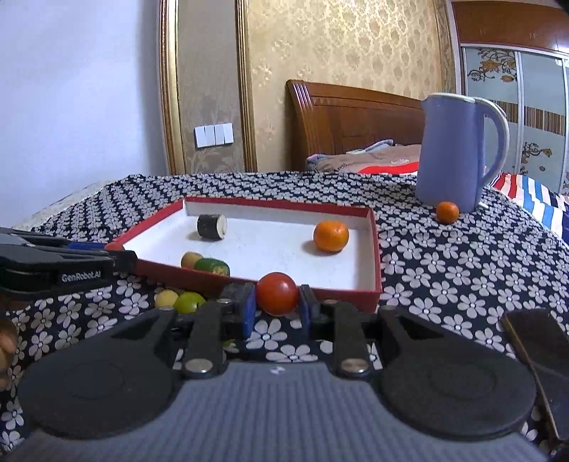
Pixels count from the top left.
the dark cylinder depth estimate: 14.3 in
the dark cylinder grip opening: 1.7 in
proximity winner the yellow fruit vs the small orange: the yellow fruit
dist the yellow fruit at (191, 259) to the blue jug at (455, 153): 19.4 in
